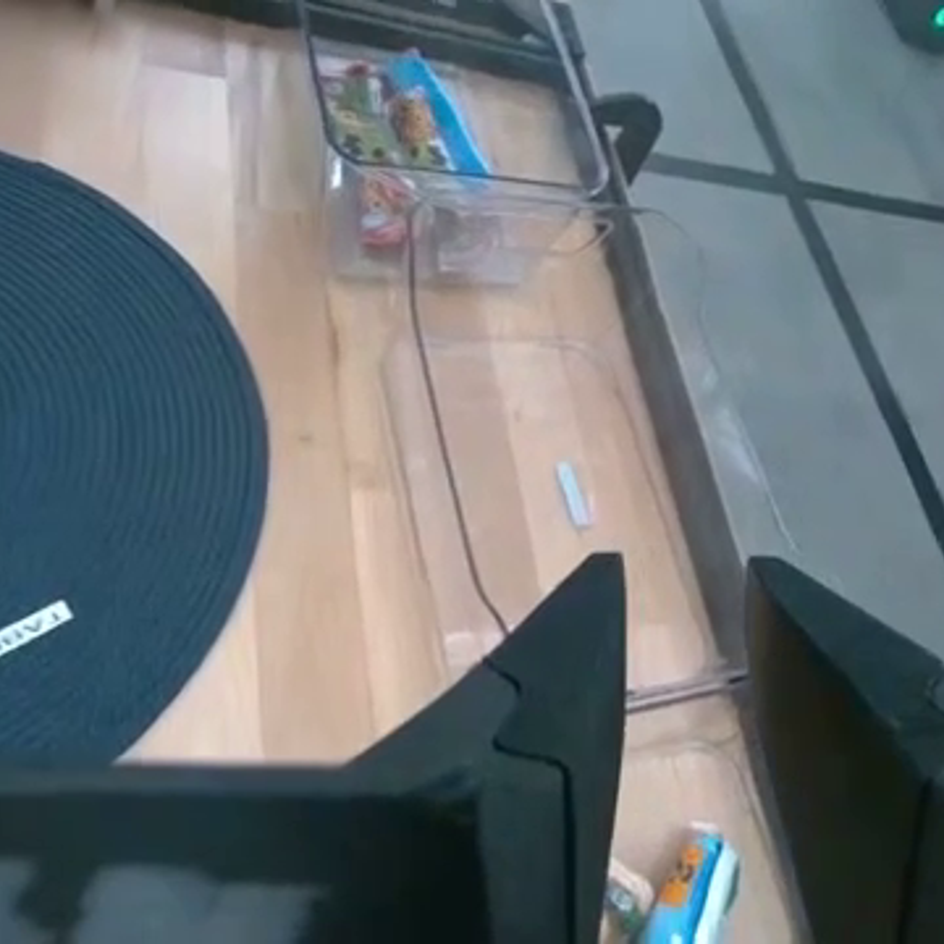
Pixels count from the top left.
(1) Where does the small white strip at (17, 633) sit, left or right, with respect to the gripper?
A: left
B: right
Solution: A
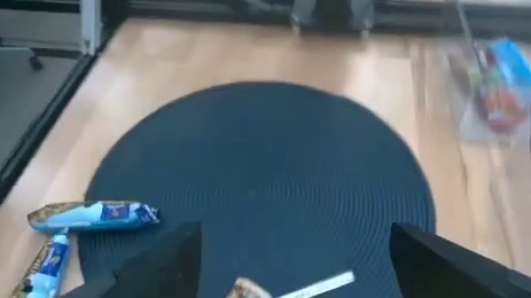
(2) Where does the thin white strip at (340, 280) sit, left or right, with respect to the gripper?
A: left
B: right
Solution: B
